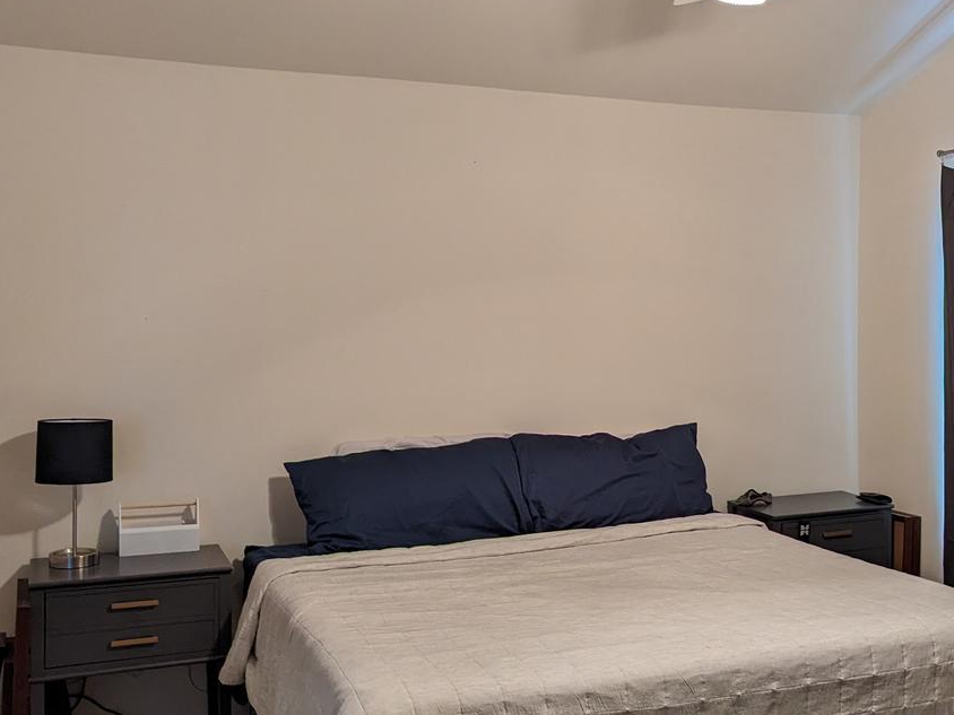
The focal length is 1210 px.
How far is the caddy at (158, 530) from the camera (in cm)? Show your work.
Edge pixels: (117, 532), (199, 527)
Actual size ≈ 29.1 cm
Size in pixels = √((199 - 117)² + (532 - 527)²) = 82 px
Distance from the camera = focal length × actual size / size in pixels = 1210 × 29.1 / 82 = 429.4 cm
